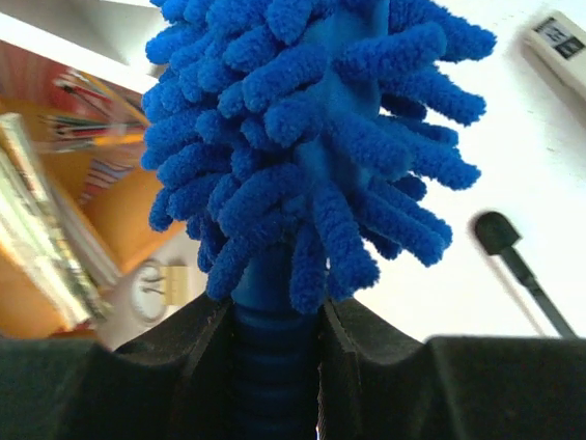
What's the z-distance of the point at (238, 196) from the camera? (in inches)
3.3 inches.
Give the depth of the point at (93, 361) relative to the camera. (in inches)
1.5 inches.
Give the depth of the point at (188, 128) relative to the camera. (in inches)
3.7 inches.
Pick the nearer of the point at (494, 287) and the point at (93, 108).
The point at (494, 287).
